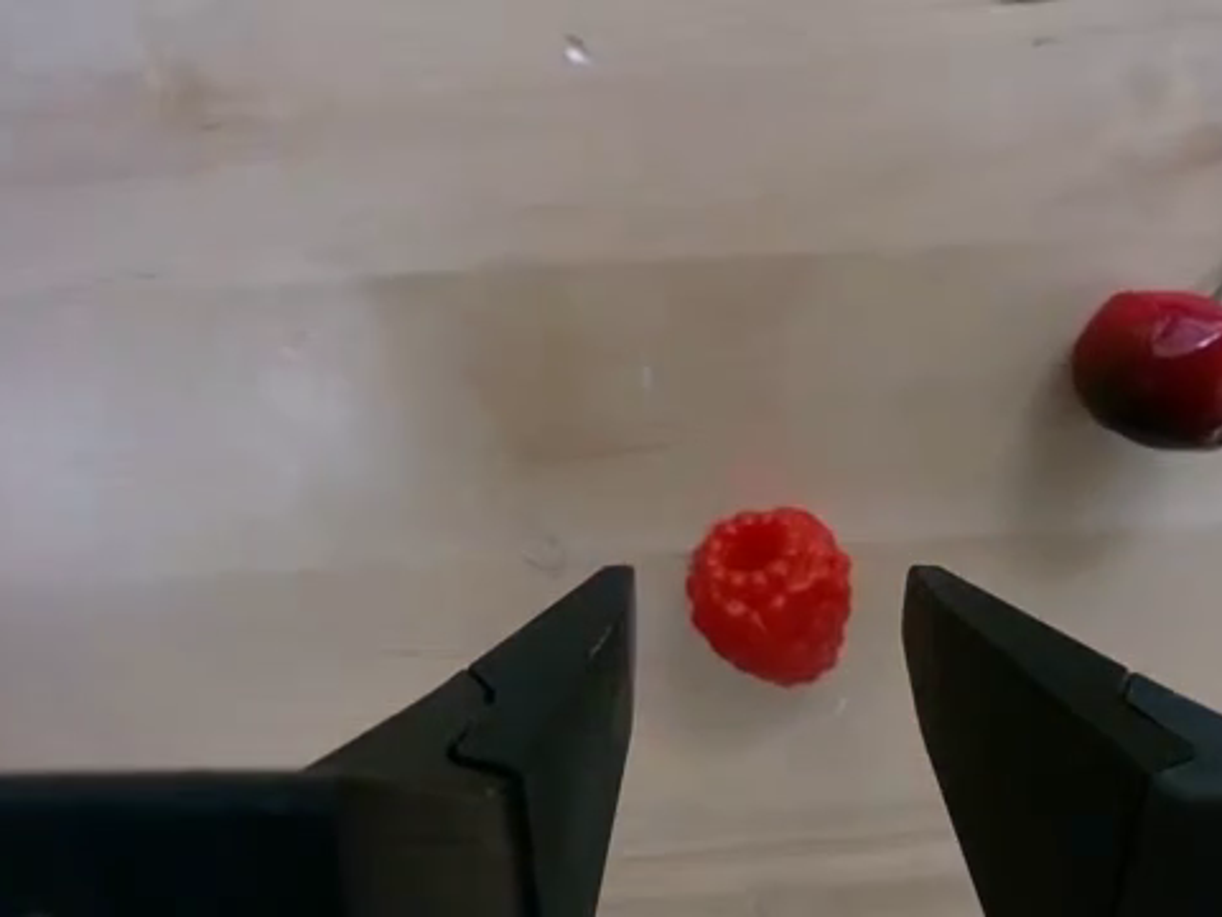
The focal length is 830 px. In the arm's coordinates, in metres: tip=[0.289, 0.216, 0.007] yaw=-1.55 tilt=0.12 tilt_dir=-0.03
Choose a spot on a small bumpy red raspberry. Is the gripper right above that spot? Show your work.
Small bumpy red raspberry: at (767, 592)
Where the gripper would land: (786, 610)
Gap right in the image ≈ -0.003 m
Gap up in the image ≈ 0.003 m
Image right, in the arm's axes = (cos(yaw), sin(yaw)) = (cos(-1.55), sin(-1.55)) = (0.021, -1.000)
Image up, in the arm's axes = (-sin(yaw), cos(yaw)) = (1.000, 0.021)
Move = gap right × image right + gap up × image up = -0.003 × (0.021, -1.000) + 0.003 × (1.000, 0.021) = (0.003, 0.003) m
Target = tip + move = (0.289, 0.216) + (0.003, 0.003) = (0.292, 0.219) m
Length of the move = √(0.003² + 0.003²) = 0.004 m
Lined up (within 0.02 m)? 0.004 < 0.02, so yes
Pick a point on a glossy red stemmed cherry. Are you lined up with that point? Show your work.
Glossy red stemmed cherry: at (1177, 365)
Where the gripper would land: (786, 610)
Gap right in the image ≈ 0.049 m
Gap up in the image ≈ 0.032 m
Image right, in the arm's axes = (cos(yaw), sin(yaw)) = (cos(-1.55), sin(-1.55)) = (0.021, -1.000)
Image up, in the arm's axes = (-sin(yaw), cos(yaw)) = (1.000, 0.021)
Move = gap right × image right + gap up × image up = 0.049 × (0.021, -1.000) + 0.032 × (1.000, 0.021) = (0.033, -0.048) m
Target = tip + move = (0.289, 0.216) + (0.033, -0.048) = (0.322, 0.168) m
Length of the move = √(0.033² + (-0.048)²) = 0.058 m
Lined up (within 0.02 m)? 0.058 ≥ 0.02, so no
